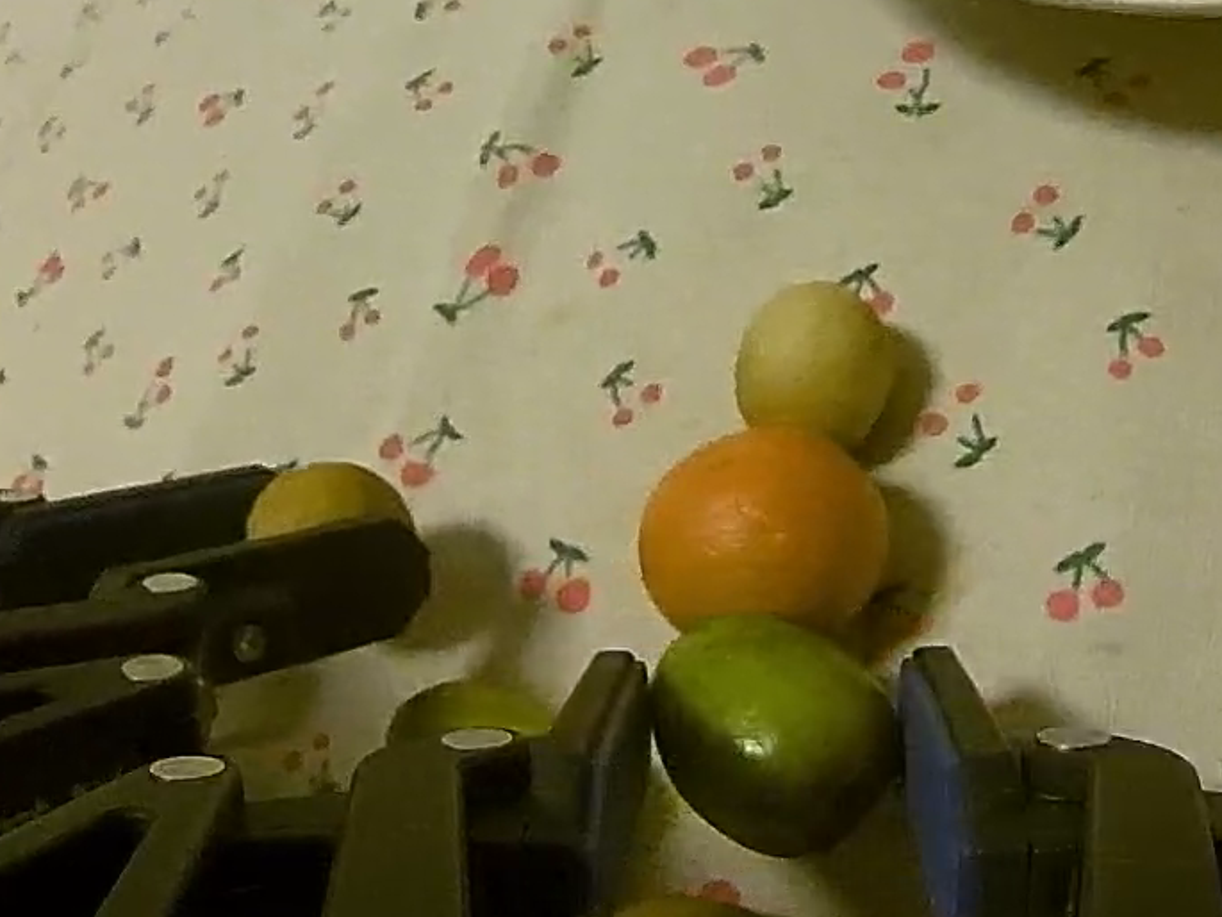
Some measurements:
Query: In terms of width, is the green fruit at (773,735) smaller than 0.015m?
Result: no
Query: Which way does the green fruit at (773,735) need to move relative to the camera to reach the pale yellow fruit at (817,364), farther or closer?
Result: farther
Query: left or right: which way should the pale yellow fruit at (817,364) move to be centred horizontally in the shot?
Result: left
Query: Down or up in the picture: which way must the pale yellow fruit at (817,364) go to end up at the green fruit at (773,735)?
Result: down
